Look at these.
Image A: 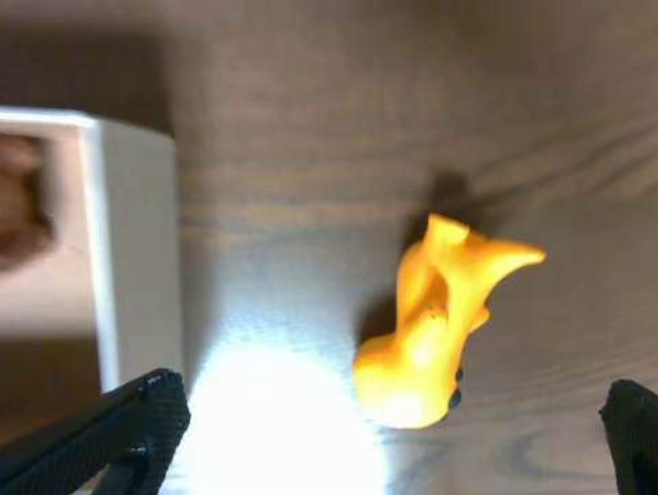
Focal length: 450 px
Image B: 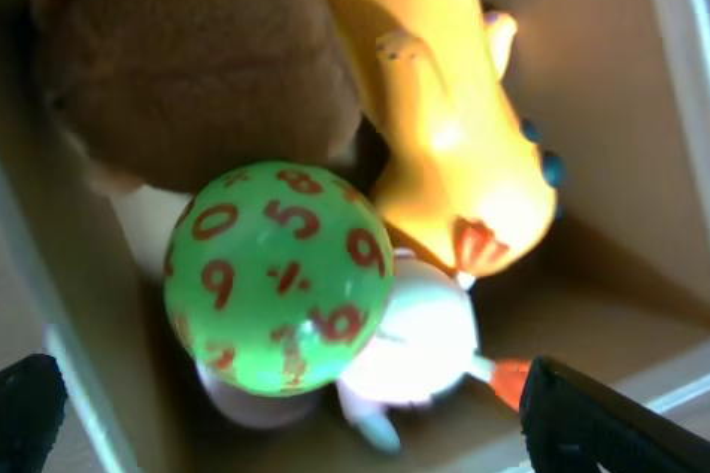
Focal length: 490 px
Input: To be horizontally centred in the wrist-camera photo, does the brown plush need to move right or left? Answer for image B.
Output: right
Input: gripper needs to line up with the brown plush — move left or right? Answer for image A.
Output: left
